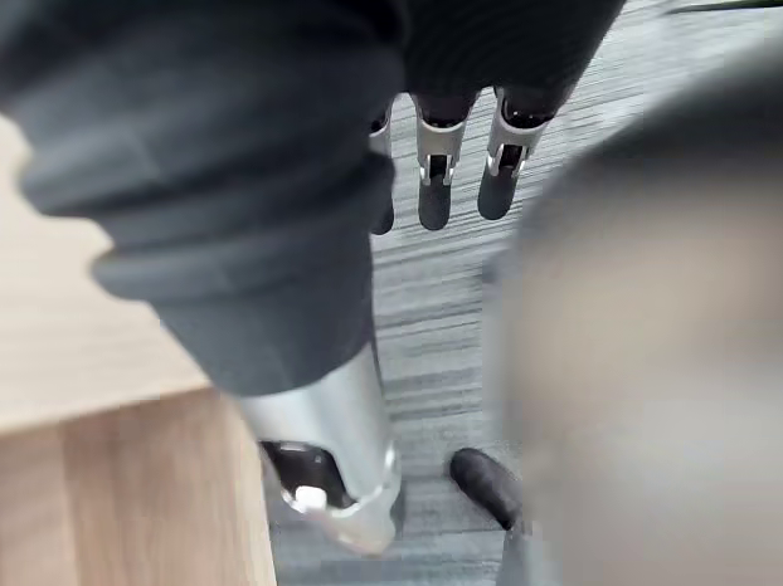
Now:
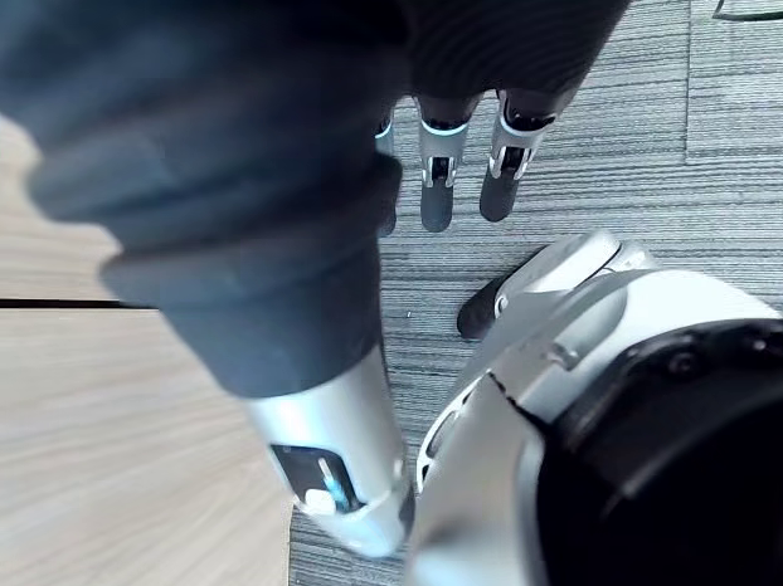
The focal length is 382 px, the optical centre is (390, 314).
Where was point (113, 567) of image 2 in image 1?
out of view
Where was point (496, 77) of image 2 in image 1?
on the gripper
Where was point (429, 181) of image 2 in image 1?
on the gripper
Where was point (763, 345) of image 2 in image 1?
moved
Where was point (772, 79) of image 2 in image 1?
hidden
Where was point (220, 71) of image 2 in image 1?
on the gripper
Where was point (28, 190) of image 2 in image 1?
on the gripper
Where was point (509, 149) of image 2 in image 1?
on the gripper
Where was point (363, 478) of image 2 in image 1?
on the gripper
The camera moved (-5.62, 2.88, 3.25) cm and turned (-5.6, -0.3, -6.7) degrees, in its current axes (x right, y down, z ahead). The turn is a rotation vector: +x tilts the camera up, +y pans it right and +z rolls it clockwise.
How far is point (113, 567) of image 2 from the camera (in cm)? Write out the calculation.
Same point in image 1: out of view, so can't triangulate
Depth by eye ≈ 34.3 cm
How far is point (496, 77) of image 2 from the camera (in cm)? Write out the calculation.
Same point in image 1: it moves with the camera, so can't triangulate
Depth by eye ≈ 7.7 cm
